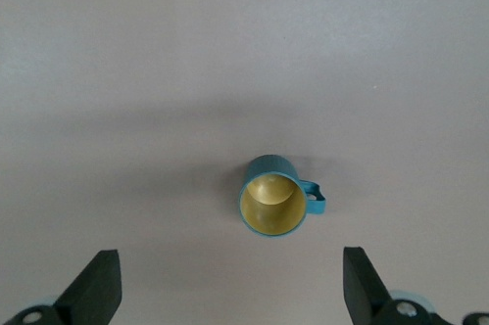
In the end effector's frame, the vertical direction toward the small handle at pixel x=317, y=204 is down.
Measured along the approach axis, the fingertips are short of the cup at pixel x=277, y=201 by 36.4 cm.
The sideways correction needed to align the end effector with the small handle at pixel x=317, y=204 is 8.5 cm right.
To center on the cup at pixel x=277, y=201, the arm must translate right.
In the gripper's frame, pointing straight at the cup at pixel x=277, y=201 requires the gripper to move down.
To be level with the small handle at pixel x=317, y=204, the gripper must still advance 28.4 cm.
